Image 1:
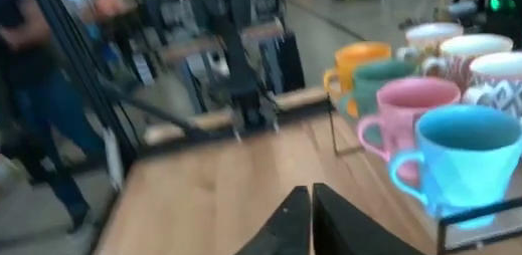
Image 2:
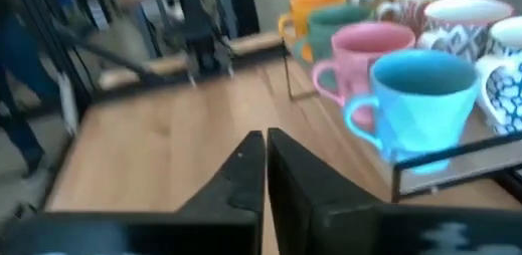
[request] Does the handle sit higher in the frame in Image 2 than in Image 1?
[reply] yes
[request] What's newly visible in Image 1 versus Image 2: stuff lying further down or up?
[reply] up
